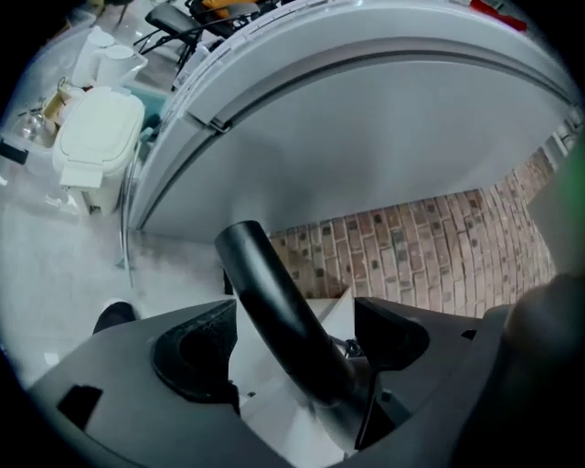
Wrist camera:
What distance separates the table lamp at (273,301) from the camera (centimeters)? 8.3 centimeters
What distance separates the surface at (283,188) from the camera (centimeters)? 29.3 centimeters
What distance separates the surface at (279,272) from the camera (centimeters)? 9.4 centimeters
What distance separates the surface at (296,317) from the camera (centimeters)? 9.8 centimeters
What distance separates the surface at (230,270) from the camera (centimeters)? 9.4 centimeters
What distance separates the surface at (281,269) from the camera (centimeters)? 10.1 centimeters
